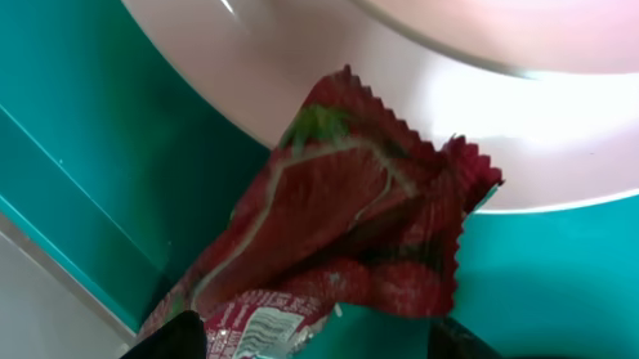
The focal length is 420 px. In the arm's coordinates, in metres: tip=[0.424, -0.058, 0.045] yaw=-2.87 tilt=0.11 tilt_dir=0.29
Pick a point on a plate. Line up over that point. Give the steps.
Plate: at (593, 139)
Going straight down, the gripper lands at: (317, 316)
Gap right in the image ≈ 0.065 m
Gap up in the image ≈ 0.037 m
Image right, in the arm's axes = (cos(yaw), sin(yaw)) = (cos(-2.87), sin(-2.87)) = (-0.963, -0.268)
Image up, in the arm's axes = (-sin(yaw), cos(yaw)) = (0.268, -0.963)
Move = gap right × image right + gap up × image up = 0.065 × (-0.963, -0.268) + 0.037 × (0.268, -0.963) = (-0.053, -0.053) m
New position = tip + move = (0.424, -0.058) + (-0.053, -0.053) = (0.371, -0.111) m
Length of the move = √((-0.053)² + (-0.053)²) = 0.075 m
Lined up before the move (within 0.02 m)? 0.075 ≥ 0.02, so no
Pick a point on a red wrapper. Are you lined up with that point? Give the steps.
Red wrapper: at (356, 203)
Going straight down, the gripper lands at: (317, 316)
Gap right in the image ≈ 0.008 m
Gap up in the image ≈ 0.031 m
Image right, in the arm's axes = (cos(yaw), sin(yaw)) = (cos(-2.87), sin(-2.87)) = (-0.963, -0.268)
Image up, in the arm's axes = (-sin(yaw), cos(yaw)) = (0.268, -0.963)
Move = gap right × image right + gap up × image up = 0.008 × (-0.963, -0.268) + 0.031 × (0.268, -0.963) = (0.001, -0.032) m
New position = tip + move = (0.424, -0.058) + (0.001, -0.032) = (0.425, -0.090) m
Length of the move = √(0.001² + (-0.032)²) = 0.032 m
Lined up (within 0.02 m)? 0.032 ≥ 0.02, so no
